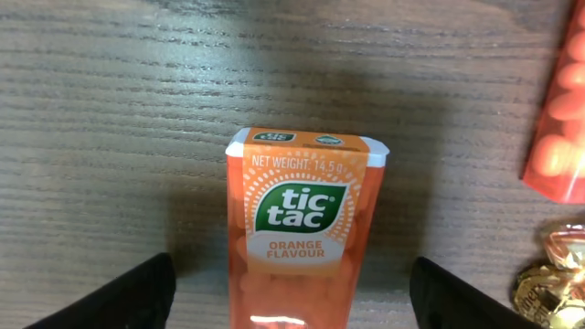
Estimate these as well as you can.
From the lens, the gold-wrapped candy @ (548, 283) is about 9.7 cm away.
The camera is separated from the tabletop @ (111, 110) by 8.2 cm.
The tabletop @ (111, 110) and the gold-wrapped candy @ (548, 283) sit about 14.7 cm from each other.
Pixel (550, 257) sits 9.6 cm from the camera.
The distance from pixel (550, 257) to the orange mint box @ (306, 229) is 8.5 cm.
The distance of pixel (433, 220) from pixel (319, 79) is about 5.8 cm.
